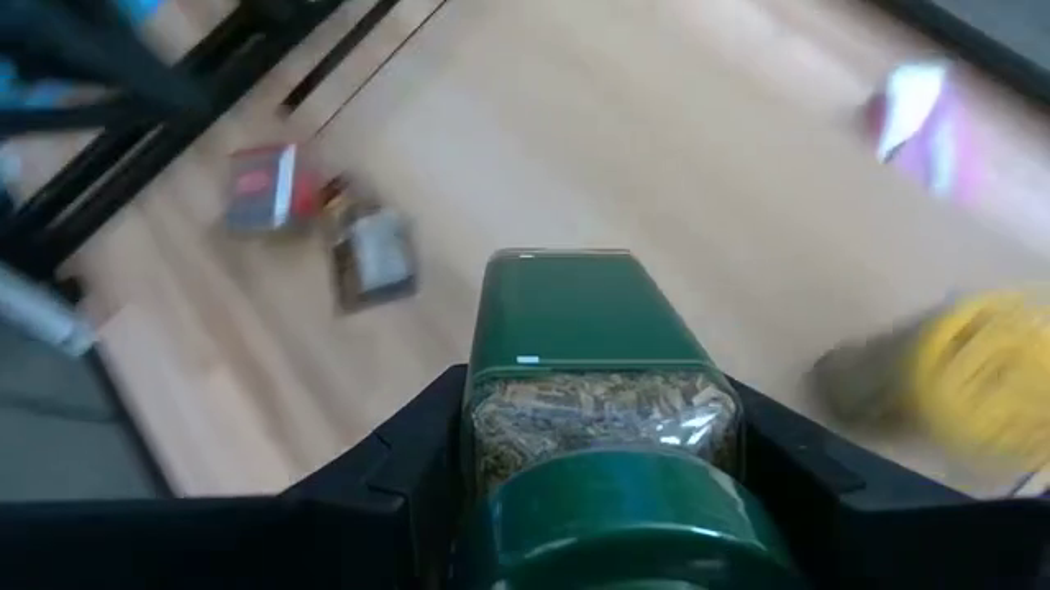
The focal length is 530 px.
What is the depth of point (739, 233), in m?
0.274
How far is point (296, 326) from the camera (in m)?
0.483
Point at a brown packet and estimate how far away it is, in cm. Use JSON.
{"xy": [369, 248], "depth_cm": 47.7}
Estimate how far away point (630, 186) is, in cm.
29.2
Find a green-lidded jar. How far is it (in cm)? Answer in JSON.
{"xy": [653, 525], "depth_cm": 5.9}
